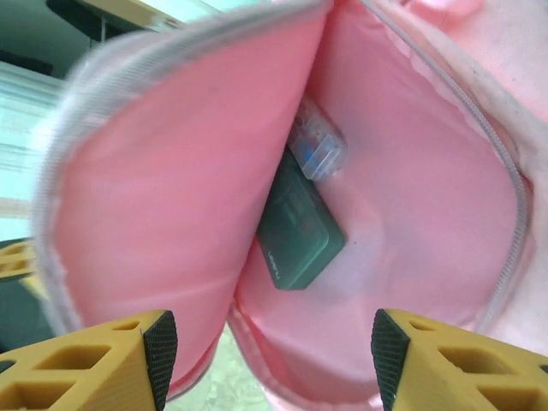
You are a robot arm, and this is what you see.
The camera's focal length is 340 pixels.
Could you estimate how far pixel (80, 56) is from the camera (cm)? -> Approx. 245.0cm
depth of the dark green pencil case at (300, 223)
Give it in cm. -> Approx. 25.9cm
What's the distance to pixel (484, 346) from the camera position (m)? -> Approx. 0.070m
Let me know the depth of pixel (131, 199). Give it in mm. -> Approx. 155mm
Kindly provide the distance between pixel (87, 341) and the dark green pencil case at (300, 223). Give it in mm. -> Approx. 197mm
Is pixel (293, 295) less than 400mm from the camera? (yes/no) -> Yes
